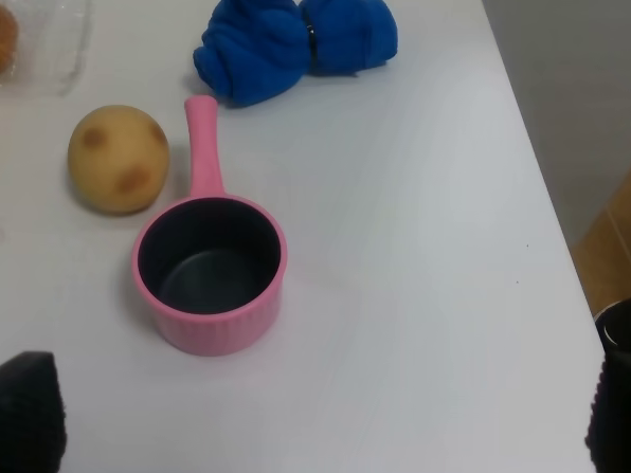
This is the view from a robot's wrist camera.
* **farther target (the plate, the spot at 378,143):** No plate visible
* **pink pot (x, y):** 210,274
